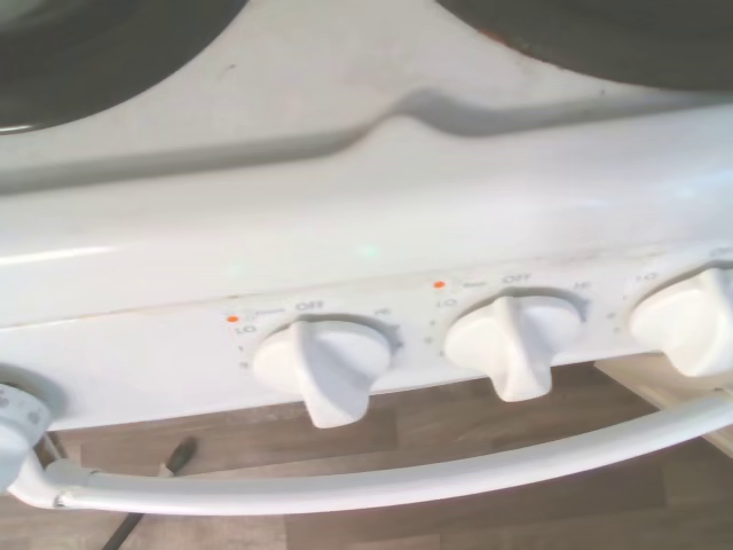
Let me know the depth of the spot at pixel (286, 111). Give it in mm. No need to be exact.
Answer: 213
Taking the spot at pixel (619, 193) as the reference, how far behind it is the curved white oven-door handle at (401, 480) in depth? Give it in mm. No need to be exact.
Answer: 133
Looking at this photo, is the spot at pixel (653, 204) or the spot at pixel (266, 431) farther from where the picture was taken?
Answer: spot at pixel (266, 431)
